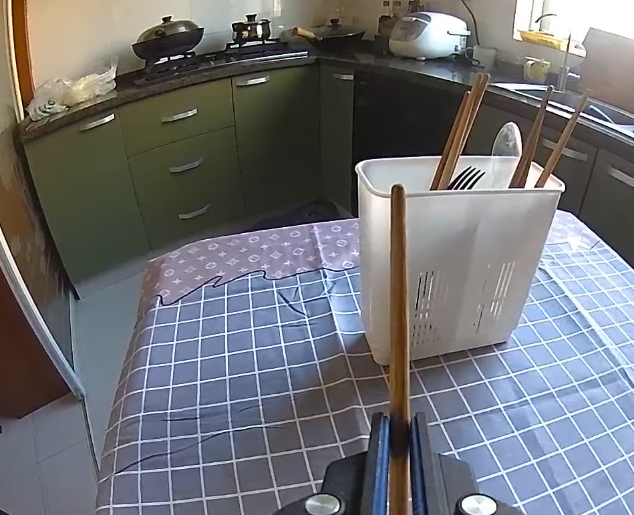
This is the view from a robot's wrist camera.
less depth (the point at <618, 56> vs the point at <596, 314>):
the point at <596, 314>
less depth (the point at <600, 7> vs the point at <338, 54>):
the point at <600, 7>
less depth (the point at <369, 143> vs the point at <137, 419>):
the point at <137, 419>
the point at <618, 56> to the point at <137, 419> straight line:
158 centimeters
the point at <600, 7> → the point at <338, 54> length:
111 centimeters
